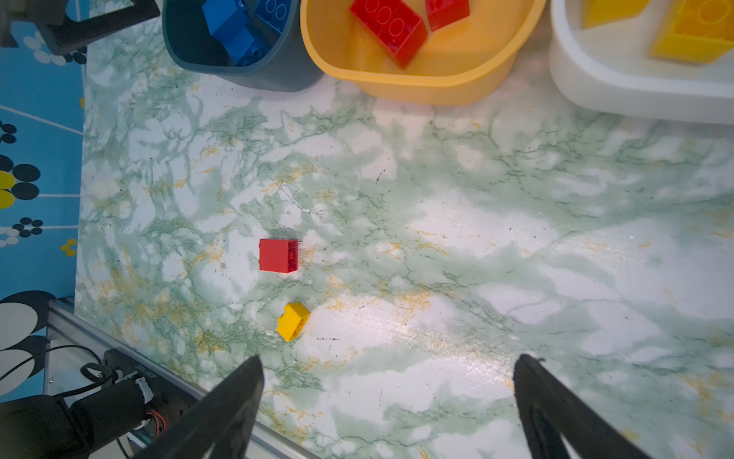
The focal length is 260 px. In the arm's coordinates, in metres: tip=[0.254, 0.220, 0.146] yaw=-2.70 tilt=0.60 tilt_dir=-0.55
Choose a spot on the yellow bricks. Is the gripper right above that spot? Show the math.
Yellow bricks: pixel (690, 36)
Going straight down, the gripper lands at: (440, 290)
Gap right in the picture ≈ 0.149 m
Gap up in the picture ≈ 0.152 m
Picture right, in the arm's axes = (cos(yaw), sin(yaw)) = (cos(-2.70), sin(-2.70)) = (-0.904, -0.427)
Picture up, in the arm's axes = (-sin(yaw), cos(yaw)) = (0.427, -0.904)
Move = gap right × picture right + gap up × picture up = 0.149 × (-0.904, -0.427) + 0.152 × (0.427, -0.904) = (-0.070, -0.201) m
New position = tip + move = (0.254, 0.220) + (-0.070, -0.201) = (0.184, 0.019) m
Length of the move = √((-0.070)² + (-0.201)²) = 0.213 m
Lined up (within 0.02 m)? 0.213 ≥ 0.02, so no
